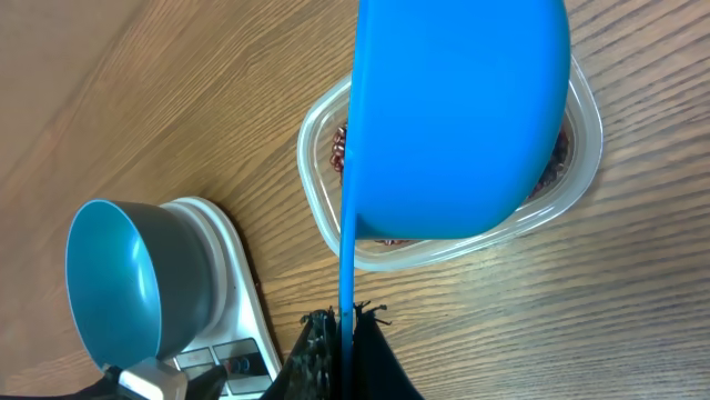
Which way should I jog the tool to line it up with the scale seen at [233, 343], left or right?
Left.
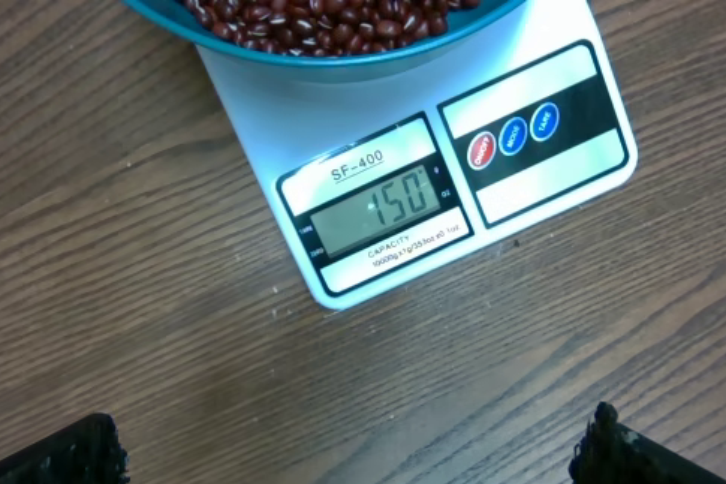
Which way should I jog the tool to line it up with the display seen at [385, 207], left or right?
Right.
